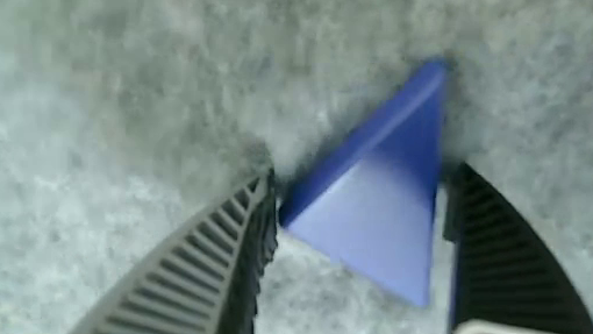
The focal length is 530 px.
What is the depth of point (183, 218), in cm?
14.2
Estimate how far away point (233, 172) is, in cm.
13.8
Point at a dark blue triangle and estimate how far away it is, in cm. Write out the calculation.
Pixel: (376, 200)
Endpoints: (311, 172), (438, 183)
Size in the image = √((438 − 311)² + (183 − 172)²) = 127 px
Actual size ≈ 3.2 cm
Distance = focal length × actual size ÷ size in the image = 530 × 3.2 ÷ 127 = 13.4 cm
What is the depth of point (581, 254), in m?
0.159
